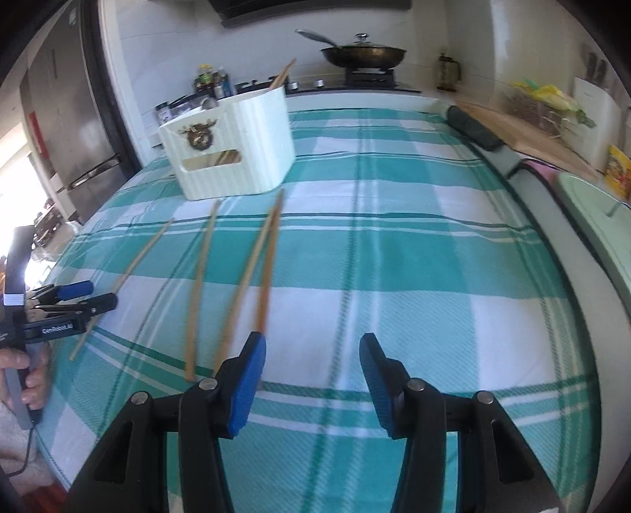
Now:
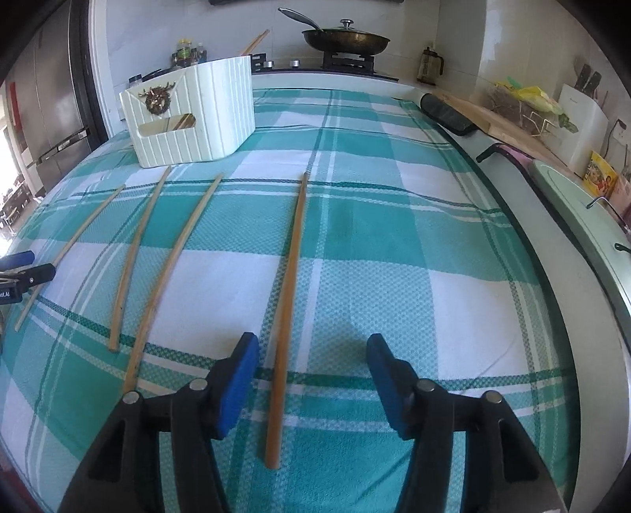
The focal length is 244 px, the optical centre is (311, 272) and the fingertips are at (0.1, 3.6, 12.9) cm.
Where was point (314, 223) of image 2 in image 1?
[368, 257]
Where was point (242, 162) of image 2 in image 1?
[290, 195]
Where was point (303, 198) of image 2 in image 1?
[355, 232]
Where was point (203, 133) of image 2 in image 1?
[248, 167]
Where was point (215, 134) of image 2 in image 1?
[260, 169]
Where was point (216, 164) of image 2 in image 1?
[264, 197]
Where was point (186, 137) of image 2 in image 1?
[232, 172]
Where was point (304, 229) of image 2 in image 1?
[359, 263]
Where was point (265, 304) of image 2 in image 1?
[334, 336]
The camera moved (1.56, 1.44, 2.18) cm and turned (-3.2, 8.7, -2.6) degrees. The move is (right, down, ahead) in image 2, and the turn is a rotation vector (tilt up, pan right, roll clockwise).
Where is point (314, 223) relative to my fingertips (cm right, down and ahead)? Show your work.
Same point in image 1: (368, 257)
Lens distortion: small
With the camera's turn undone = (368, 257) rotated by (3.2, -8.7, 2.6) degrees = (331, 245)
Shift in y = 245 − 223 = 22 px
Pixels from centre = 245 − 272 = -27 px
Depth = (focal length × move down − pixels from centre × move ahead) ÷ shift = (244 × 1.44 − (-27) × 2.18) ÷ 22 = (351.36 − (-58.86)) ÷ 22 = 410.22 ÷ 22 = 18.6 cm
Right of the camera = (x − centre x) × depth ÷ focal length = (314 − 311) × 18.6 ÷ 244 = 0.2 cm
Down from the camera = (y − centre y) × depth ÷ focal length = (223 − 272) × 18.6 ÷ 244 = -3.7 cm
Offset = (right, down, depth) − fingertips = (0.2, -3.7, 18.6) − (0.1, 3.6, 12.9) = (0.1, -7.3, 5.7) cm
Between the fingers? no
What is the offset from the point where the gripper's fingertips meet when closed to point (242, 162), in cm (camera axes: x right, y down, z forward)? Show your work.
Same point in image 1: (290, 195)
Lens distortion: too large to triangulate
Depth by eye ≈ 24.6 cm
Right of the camera ≈ -7.8 cm
Down from the camera ≈ -12.5 cm
Offset = (right, down, depth) − fingertips = (-7.8, -12.5, 24.6) − (0.1, 3.6, 12.9) = (-7.9, -16.1, 11.7) cm
Between the fingers? no
